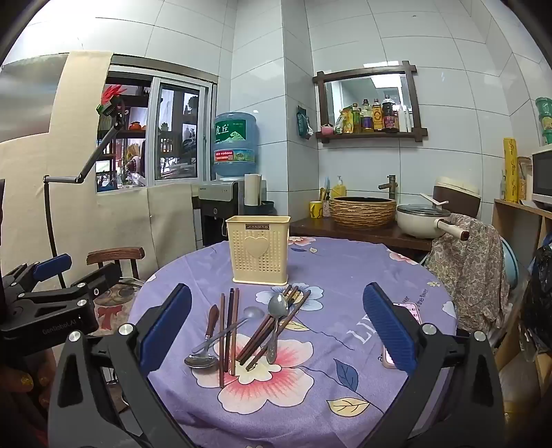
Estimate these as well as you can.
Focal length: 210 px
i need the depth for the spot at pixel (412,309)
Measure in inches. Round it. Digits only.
12
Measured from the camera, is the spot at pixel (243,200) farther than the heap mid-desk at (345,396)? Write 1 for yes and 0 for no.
1
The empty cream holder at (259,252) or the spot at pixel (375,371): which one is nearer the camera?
spot at pixel (375,371)
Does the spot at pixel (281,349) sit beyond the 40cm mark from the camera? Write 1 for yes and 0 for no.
0
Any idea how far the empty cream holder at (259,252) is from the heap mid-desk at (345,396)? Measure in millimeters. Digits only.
349
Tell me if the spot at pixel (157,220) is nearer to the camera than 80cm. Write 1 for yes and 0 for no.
0
